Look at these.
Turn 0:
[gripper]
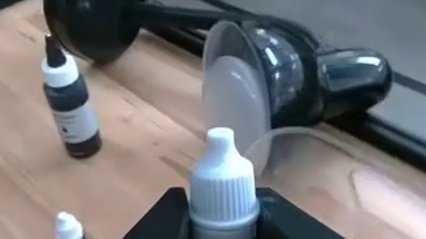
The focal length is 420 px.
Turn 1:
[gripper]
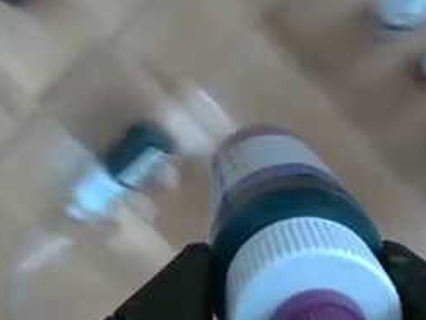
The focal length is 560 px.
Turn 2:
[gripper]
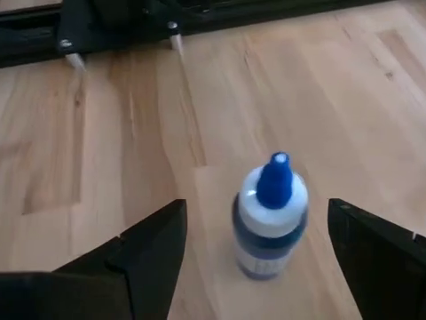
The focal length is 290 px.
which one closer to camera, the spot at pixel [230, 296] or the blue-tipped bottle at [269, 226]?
The blue-tipped bottle at [269, 226].
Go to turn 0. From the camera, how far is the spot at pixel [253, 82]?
30.9 cm.
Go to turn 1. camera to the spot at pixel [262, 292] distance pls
8.6 cm.
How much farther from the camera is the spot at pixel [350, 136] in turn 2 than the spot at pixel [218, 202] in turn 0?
14.2 cm.
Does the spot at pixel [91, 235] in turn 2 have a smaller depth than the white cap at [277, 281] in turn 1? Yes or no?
No.
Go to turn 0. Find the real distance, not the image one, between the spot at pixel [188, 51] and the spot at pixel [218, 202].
43.0 cm.
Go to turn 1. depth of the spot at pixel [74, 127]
24.9 cm.
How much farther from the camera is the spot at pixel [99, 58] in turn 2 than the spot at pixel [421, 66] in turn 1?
9.7 cm.
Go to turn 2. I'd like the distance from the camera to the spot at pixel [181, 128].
26.0 cm.
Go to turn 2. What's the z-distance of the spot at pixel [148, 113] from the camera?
27.4 cm.
